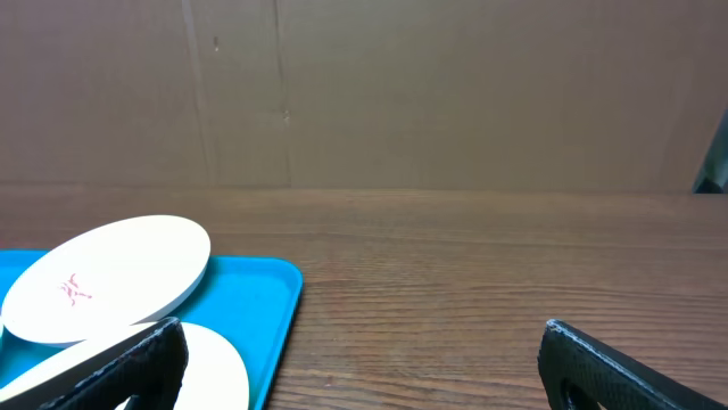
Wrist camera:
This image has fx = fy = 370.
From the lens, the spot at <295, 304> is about 35 centimetres away.
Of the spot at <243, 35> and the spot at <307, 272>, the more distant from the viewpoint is the spot at <243, 35>.
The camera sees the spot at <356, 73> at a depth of 55 centimetres.
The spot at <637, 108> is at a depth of 53 centimetres.
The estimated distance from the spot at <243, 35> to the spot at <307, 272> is 37 centimetres.
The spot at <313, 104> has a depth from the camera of 58 centimetres.
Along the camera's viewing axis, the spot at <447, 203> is 57 centimetres out.
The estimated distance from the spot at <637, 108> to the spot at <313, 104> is 48 centimetres.
